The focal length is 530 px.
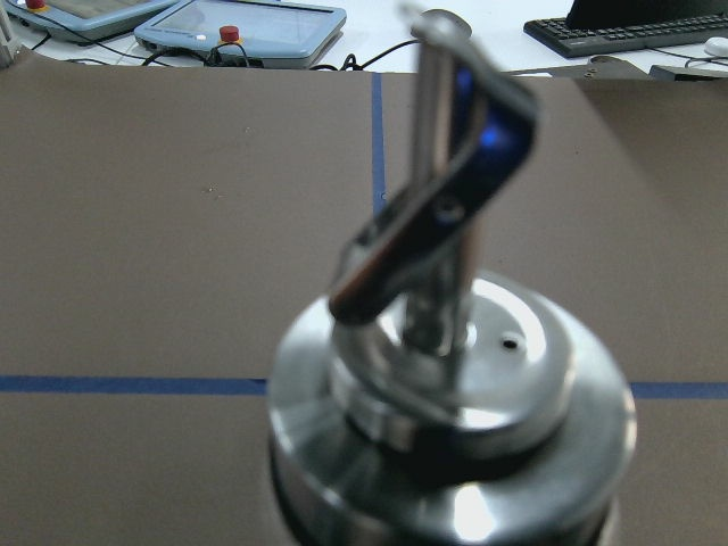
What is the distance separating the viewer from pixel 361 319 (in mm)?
158

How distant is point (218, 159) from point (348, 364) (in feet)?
0.999

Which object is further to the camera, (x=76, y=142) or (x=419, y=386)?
(x=76, y=142)

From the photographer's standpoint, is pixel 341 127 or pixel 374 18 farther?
pixel 374 18

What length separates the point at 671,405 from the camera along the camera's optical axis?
0.904 feet

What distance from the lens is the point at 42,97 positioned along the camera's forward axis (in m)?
0.500

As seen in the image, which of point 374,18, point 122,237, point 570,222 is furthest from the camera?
point 374,18

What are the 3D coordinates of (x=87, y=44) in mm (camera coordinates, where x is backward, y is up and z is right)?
(-841, 363, -446)

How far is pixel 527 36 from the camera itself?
933mm

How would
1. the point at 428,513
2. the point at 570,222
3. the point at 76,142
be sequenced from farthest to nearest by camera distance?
the point at 76,142, the point at 570,222, the point at 428,513

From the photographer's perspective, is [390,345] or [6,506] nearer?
[390,345]

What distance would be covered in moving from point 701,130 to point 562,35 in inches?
19.34

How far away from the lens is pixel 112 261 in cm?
33.9

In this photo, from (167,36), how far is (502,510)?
0.852 meters

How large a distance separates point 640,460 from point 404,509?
151 millimetres

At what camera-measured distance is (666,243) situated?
372 millimetres

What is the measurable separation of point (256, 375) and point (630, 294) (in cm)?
23.7

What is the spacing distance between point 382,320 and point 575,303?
7.53 inches

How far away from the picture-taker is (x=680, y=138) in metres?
0.485

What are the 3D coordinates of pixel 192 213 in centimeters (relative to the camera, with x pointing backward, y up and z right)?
(-37.9, 4.2, -12.4)

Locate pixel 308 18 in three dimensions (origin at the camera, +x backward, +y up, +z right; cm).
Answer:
(-89.2, 42.9, -9.6)

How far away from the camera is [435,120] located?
0.412 feet

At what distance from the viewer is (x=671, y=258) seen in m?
0.361
